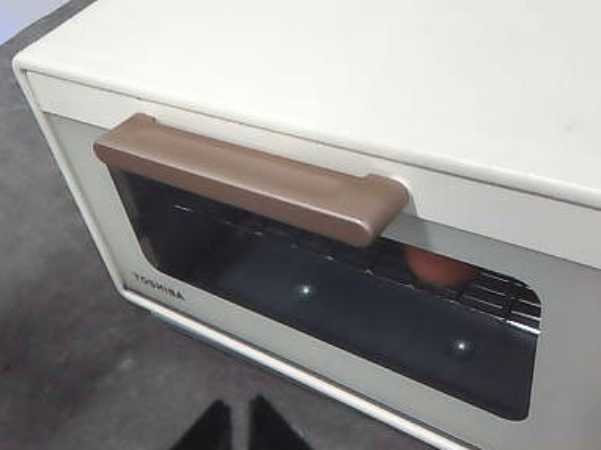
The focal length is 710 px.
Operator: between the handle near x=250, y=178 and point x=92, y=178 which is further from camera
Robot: Point x=92, y=178.
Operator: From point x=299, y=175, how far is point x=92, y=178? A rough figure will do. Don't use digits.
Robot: Seventeen centimetres.
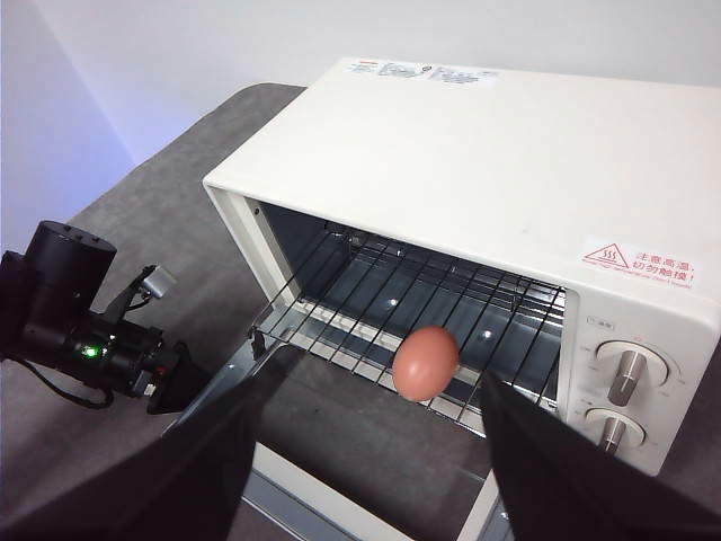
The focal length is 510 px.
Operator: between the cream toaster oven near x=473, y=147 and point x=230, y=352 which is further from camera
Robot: Point x=230, y=352.
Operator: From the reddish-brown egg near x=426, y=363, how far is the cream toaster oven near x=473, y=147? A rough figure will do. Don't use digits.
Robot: Sixteen centimetres.
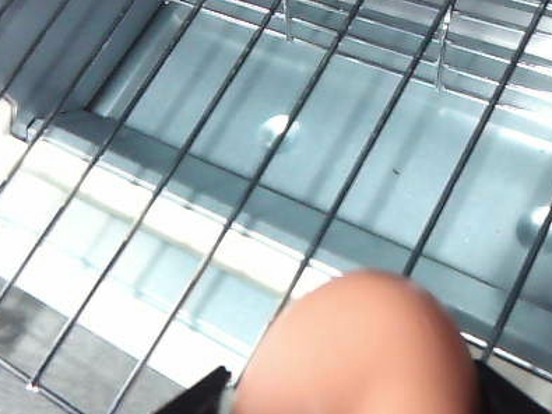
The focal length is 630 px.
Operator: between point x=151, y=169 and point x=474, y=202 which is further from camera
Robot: Point x=151, y=169.
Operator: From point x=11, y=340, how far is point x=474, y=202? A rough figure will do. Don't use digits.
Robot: Eighteen centimetres.
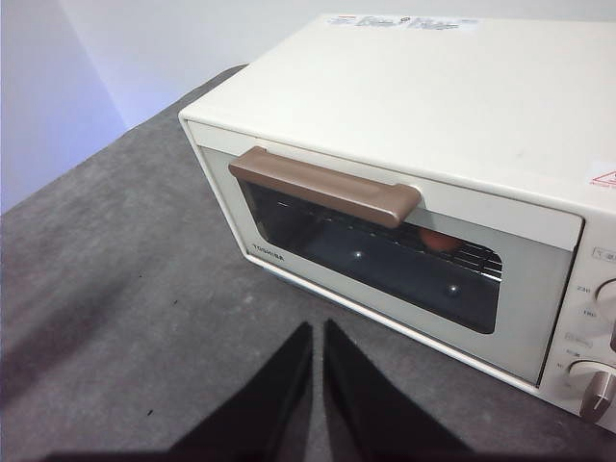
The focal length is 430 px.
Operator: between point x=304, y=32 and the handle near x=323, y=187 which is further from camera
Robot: Point x=304, y=32.
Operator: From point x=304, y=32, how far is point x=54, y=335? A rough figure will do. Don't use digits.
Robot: Forty-one centimetres.
